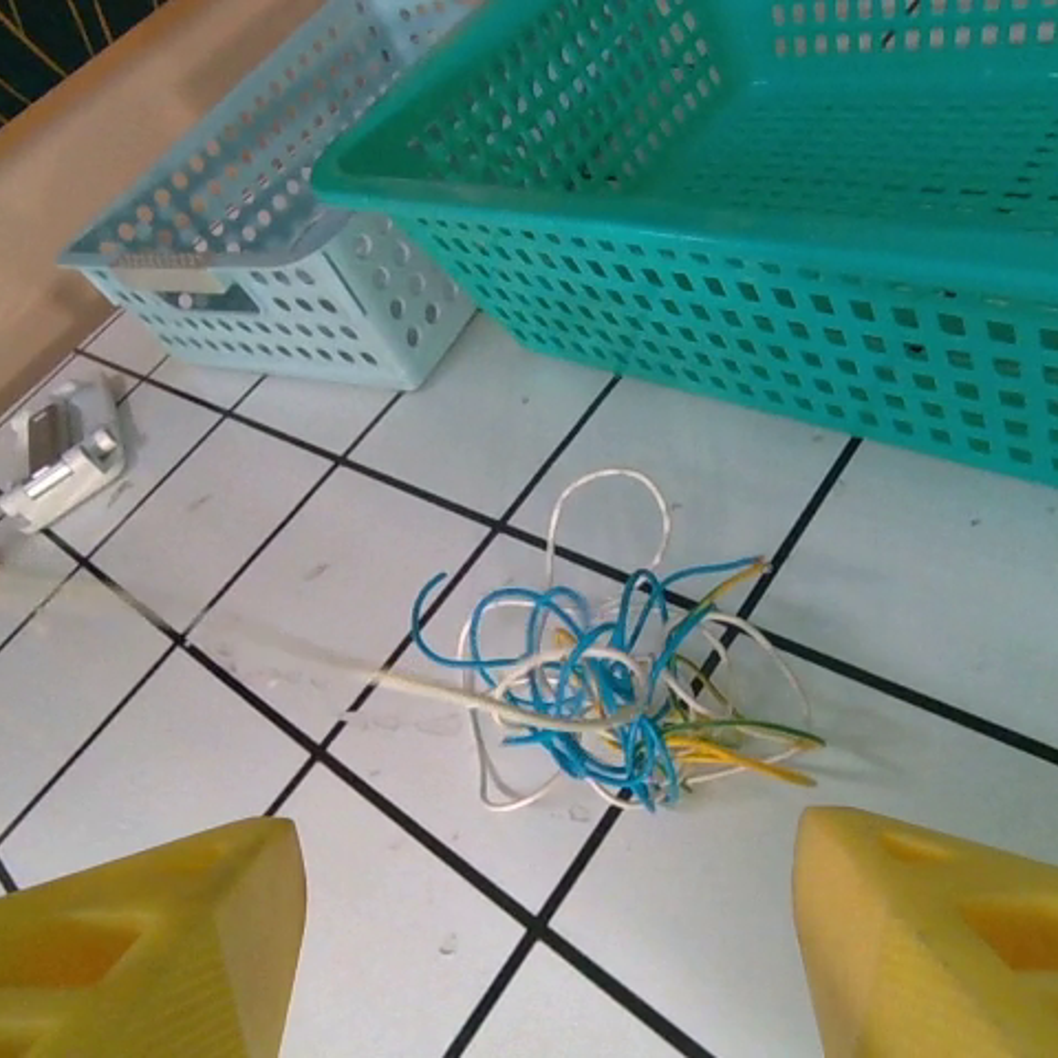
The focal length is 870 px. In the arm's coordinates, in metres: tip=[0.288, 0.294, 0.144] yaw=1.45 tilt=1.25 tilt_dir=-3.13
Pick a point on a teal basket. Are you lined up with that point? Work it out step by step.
Teal basket: at (644, 236)
Going straight down, the gripper lands: below the image
Gap right in the image ≈ 0.020 m
Gap up in the image ≈ 0.156 m
Image right, in the arm's axes = (cos(yaw), sin(yaw)) = (cos(1.45), sin(1.45)) = (0.121, 0.993)
Image up, in the arm's axes = (-sin(yaw), cos(yaw)) = (-0.993, 0.121)
Move = gap right × image right + gap up × image up = 0.020 × (0.121, 0.993) + 0.156 × (-0.993, 0.121) = (-0.152, 0.039) m
Goal = tip + move = (0.288, 0.294) + (-0.152, 0.039) = (0.136, 0.333) m
Distance to move = √((-0.152)² + 0.039²) = 0.157 m
Lined up (within 0.02 m)? 0.157 ≥ 0.02, so no
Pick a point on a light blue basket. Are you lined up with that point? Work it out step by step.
Light blue basket: at (252, 276)
Going straight down, the gripper lands: below the image
Gap right in the image ≈ -0.141 m
Gap up in the image ≈ 0.284 m
Image right, in the arm's axes = (cos(yaw), sin(yaw)) = (cos(1.45), sin(1.45)) = (0.121, 0.993)
Image up, in the arm's axes = (-sin(yaw), cos(yaw)) = (-0.993, 0.121)
Move = gap right × image right + gap up × image up = -0.141 × (0.121, 0.993) + 0.284 × (-0.993, 0.121) = (-0.299, -0.106) m
Goal = tip + move = (0.288, 0.294) + (-0.299, -0.106) = (-0.011, 0.188) m
Distance to move = √((-0.299)² + (-0.106)²) = 0.317 m
Lined up (within 0.02 m)? 0.317 ≥ 0.02, so no
